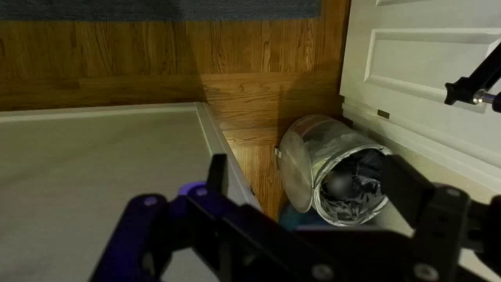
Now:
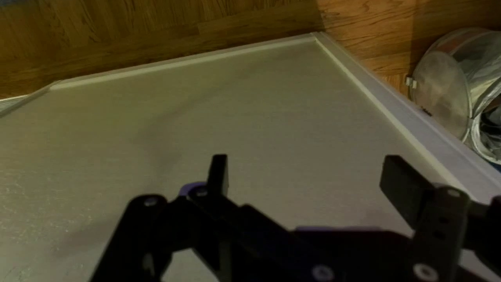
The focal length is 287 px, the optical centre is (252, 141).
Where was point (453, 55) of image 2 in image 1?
[304, 135]
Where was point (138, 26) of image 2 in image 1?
[5, 71]
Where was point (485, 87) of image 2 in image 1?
[322, 164]
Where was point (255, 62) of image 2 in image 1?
[132, 125]
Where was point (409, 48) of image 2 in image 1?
[276, 124]
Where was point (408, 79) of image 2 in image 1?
[275, 149]
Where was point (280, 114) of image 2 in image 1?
[135, 185]
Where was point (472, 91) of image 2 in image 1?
[314, 166]
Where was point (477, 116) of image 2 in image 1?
[317, 186]
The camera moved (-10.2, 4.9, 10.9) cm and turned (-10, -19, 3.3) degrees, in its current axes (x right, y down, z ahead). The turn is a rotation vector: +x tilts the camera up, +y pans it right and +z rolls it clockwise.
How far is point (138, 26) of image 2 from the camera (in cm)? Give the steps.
Same point in image 1: (5, 71)
Lens distortion: small
Without the rotation = (5, 71) rotated by (10, 19, -3.3) degrees = (126, 44)
Disparity in y = 44 − 26 = 18 px
Pixels from centre = 44 − 141 = -97 px
Depth = (focal length × move down − pixels from centre × move ahead) / disparity = (287 × 4.9 − (-97) × 10.9) / 18 = (1406.3 − (-1057.3)) / 18 = 2463.6 / 18 = 136.9 cm
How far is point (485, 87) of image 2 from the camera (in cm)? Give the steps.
Same point in image 1: (322, 164)
Lens distortion: small
Without the rotation = (322, 164) rotated by (10, 19, -3.3) degrees = (437, 105)
Disparity in x = 437 − 485 = -48 px
Pixels from centre = 437 − 252 = 185 px
Depth = (focal length × move right − pixels from centre × move ahead) / disparity = (287 × (-10.2) − 185 × 10.9) / (-48) = (-2927.4 − 2016.5) / (-48) = -4943.9 / (-48) = 103.0 cm
